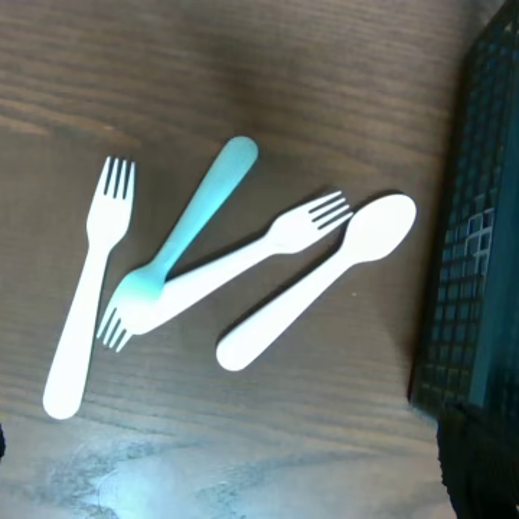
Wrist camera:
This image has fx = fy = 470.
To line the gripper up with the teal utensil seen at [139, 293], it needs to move 4.5 cm left.
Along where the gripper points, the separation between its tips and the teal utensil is 17.9 cm.
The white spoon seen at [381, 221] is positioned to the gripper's right.
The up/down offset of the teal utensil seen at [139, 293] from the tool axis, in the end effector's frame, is 7.3 cm down.
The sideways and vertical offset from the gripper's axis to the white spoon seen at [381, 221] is 11.0 cm right and 3.9 cm down.
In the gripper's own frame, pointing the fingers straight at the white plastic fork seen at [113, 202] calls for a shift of 6.4 cm left and 2.7 cm down.
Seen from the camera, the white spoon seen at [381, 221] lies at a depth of 30.6 cm.
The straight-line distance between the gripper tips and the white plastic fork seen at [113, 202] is 22.5 cm.
